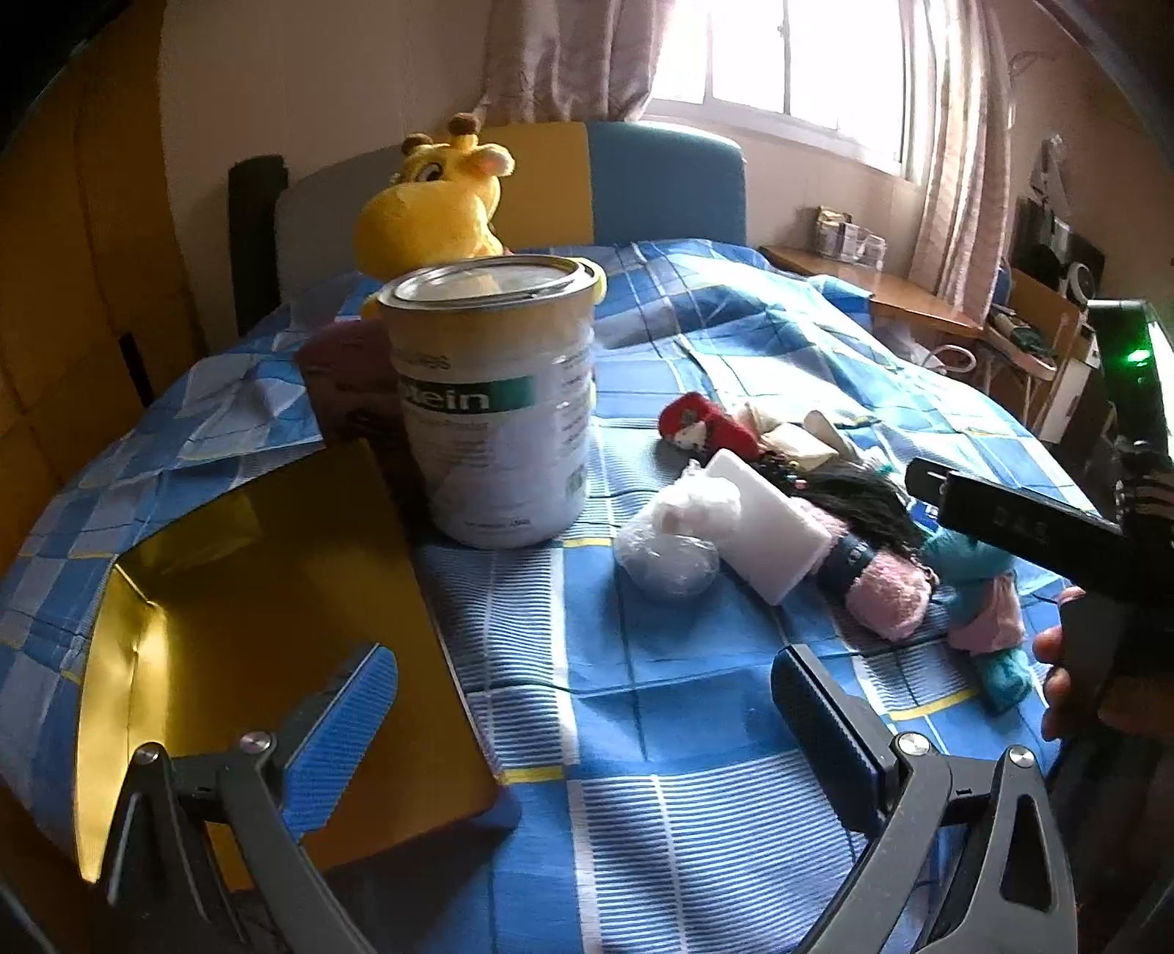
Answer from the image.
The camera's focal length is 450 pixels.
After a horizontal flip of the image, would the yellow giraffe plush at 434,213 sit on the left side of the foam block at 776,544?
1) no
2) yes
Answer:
1)
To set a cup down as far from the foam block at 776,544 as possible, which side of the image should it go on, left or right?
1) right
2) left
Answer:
2)
